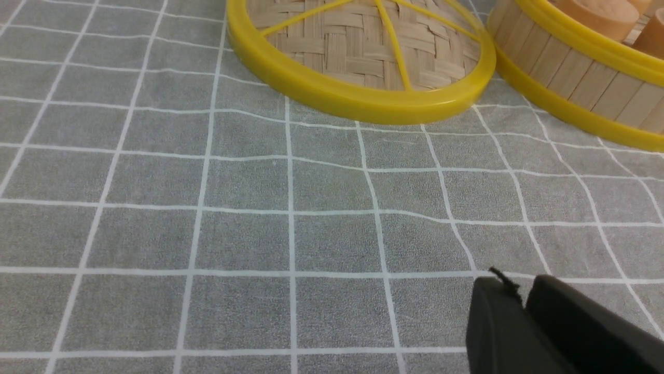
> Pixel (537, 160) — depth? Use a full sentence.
Along the camera's viewing axis, pixel (537, 160) is 33.5 centimeters out.
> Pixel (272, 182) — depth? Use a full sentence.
Along the camera's viewing axis, pixel (272, 182) is 27.3 centimeters out.
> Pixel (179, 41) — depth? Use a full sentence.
Along the camera's viewing axis, pixel (179, 41) is 35.0 centimeters out.
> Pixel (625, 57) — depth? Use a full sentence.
Along the camera's viewing axis, pixel (625, 57) is 33.3 centimeters out.
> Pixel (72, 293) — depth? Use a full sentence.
Along the camera's viewing axis, pixel (72, 293) is 20.8 centimeters out.
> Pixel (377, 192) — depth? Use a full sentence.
Along the camera's viewing axis, pixel (377, 192) is 28.4 centimeters out.
